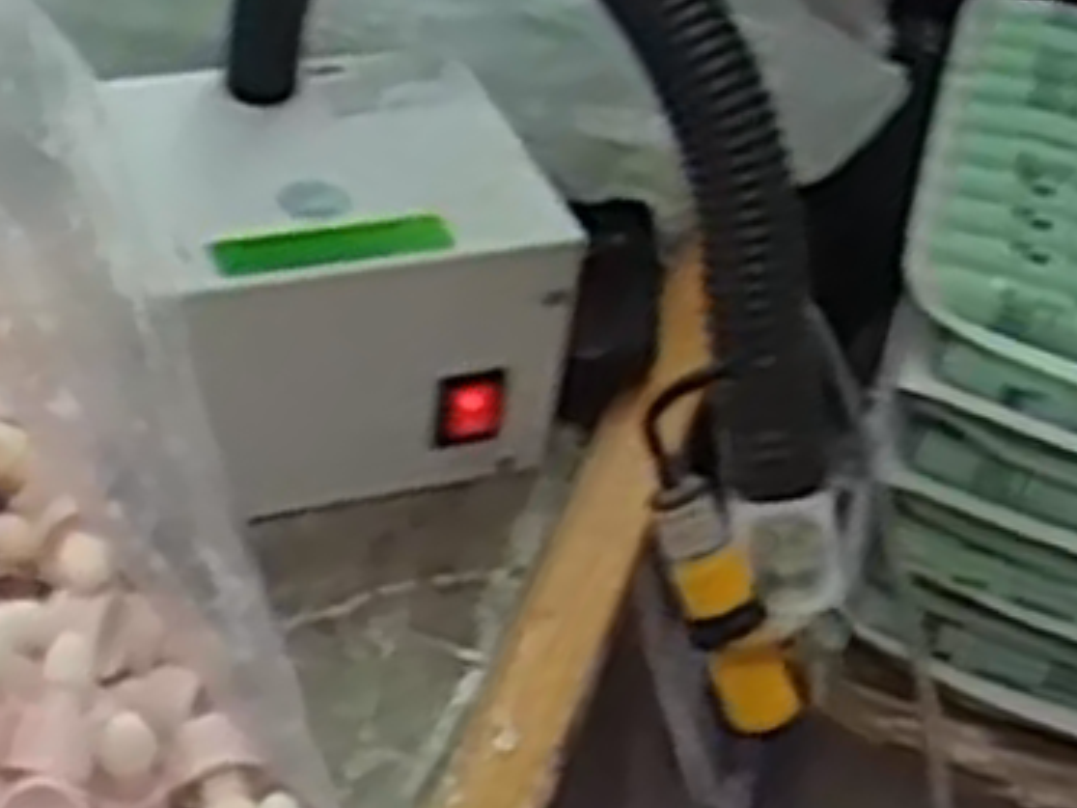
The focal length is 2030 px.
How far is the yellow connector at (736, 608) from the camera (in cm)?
52.7
